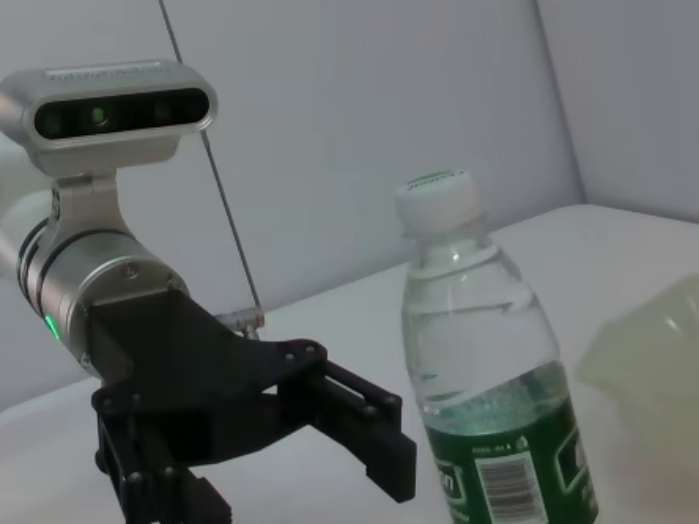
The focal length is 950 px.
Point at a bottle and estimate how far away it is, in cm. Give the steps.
Position in the image: (485, 413)
Endpoints: (418, 404), (562, 366)
Size in pixels = √((562 − 418)² + (404 − 366)²) = 149 px
Actual size ≈ 5.8 cm
Depth = focal length × actual size ÷ size in pixels = 950 × 5.8 ÷ 149 = 37.0 cm
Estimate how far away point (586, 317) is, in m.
0.661
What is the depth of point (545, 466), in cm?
36.3
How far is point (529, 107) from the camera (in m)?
0.930
